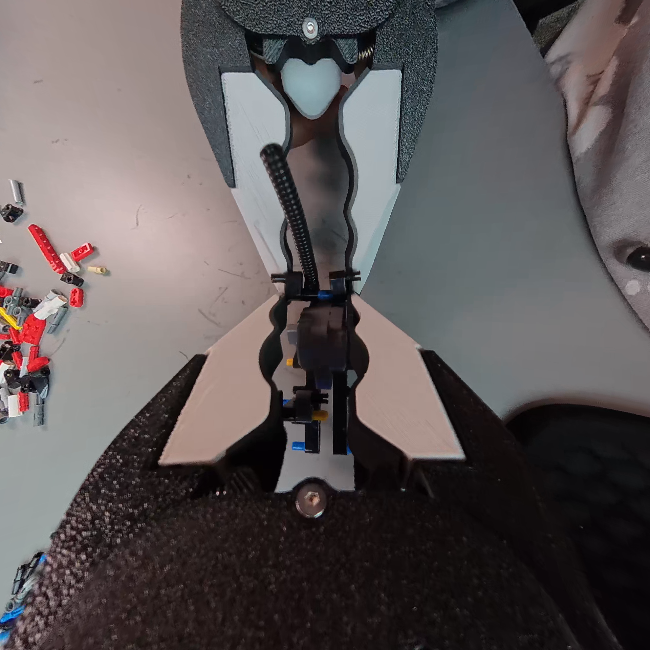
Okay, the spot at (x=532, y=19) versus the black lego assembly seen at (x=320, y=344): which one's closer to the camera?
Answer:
the black lego assembly seen at (x=320, y=344)
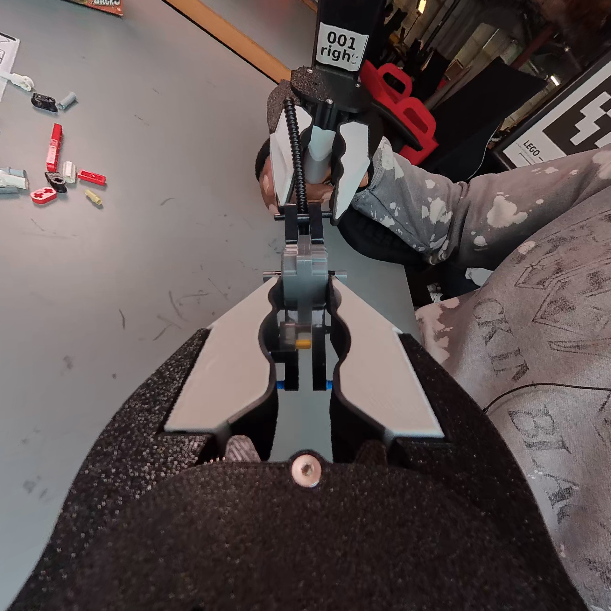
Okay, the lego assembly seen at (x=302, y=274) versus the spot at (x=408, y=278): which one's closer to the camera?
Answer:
the lego assembly seen at (x=302, y=274)
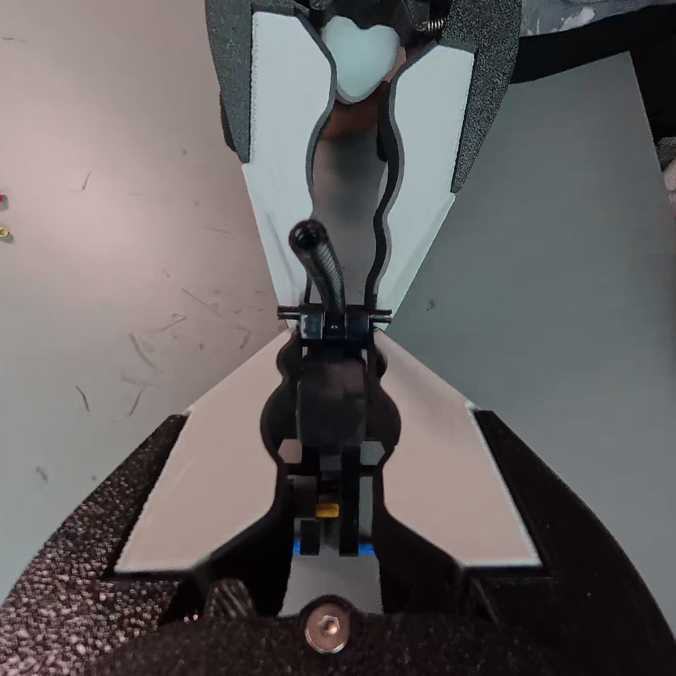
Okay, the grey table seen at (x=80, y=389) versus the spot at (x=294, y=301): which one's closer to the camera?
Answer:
the spot at (x=294, y=301)
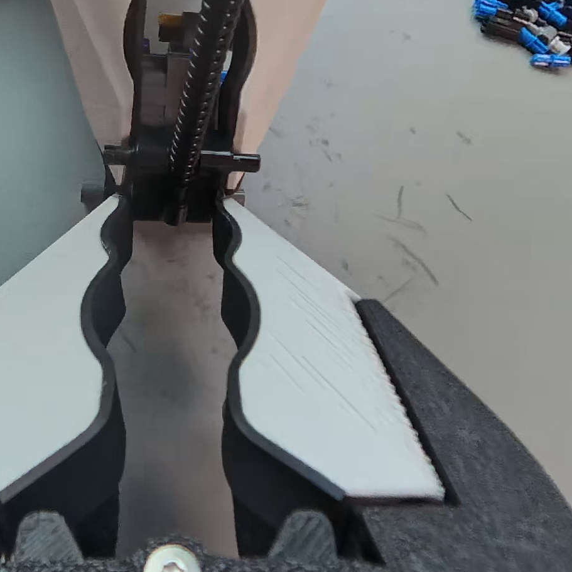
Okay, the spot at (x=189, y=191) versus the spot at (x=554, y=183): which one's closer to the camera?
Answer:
the spot at (x=189, y=191)
